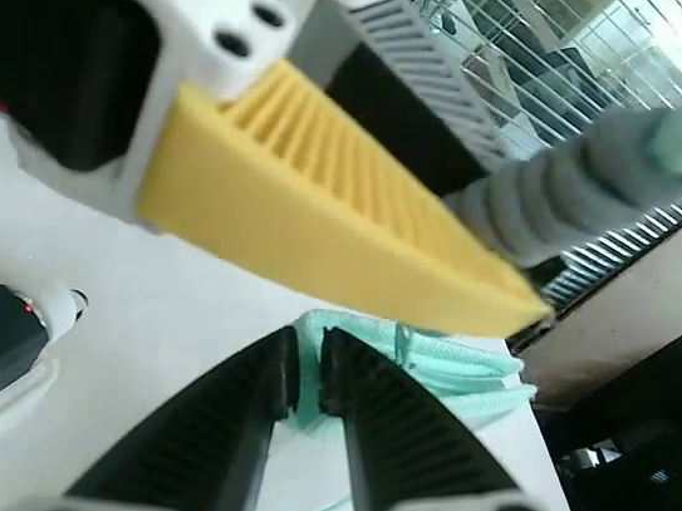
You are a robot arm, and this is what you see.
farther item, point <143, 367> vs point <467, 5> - Point <467, 5>.
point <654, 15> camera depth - 31 inches.
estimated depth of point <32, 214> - 12 inches.
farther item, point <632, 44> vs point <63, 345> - Point <632, 44>.
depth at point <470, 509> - 3 inches.
